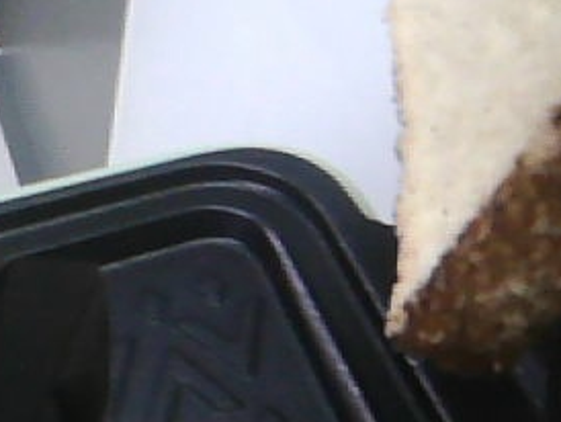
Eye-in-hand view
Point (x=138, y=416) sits 17.8 cm from the camera.
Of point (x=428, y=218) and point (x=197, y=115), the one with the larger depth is point (x=197, y=115).
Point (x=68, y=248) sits 20.3 cm from the camera.
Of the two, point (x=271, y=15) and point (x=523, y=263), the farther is point (x=271, y=15).
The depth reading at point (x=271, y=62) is 42.7 cm.
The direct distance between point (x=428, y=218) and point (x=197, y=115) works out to 41.1 cm.
